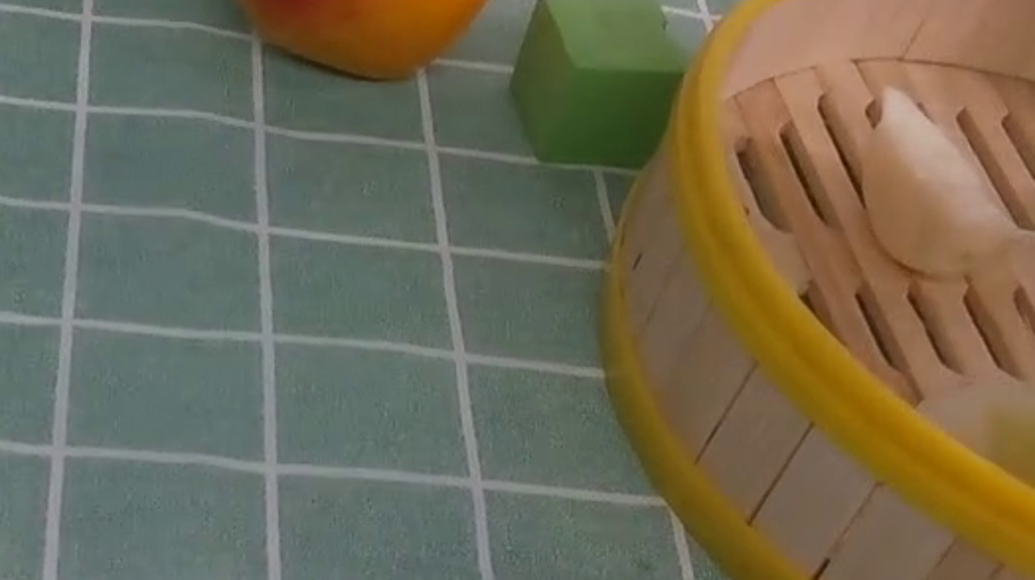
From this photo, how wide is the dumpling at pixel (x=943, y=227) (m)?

0.028 m.

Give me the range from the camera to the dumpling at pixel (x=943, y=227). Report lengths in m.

0.435 m.

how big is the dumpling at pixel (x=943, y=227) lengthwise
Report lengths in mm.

43 mm.

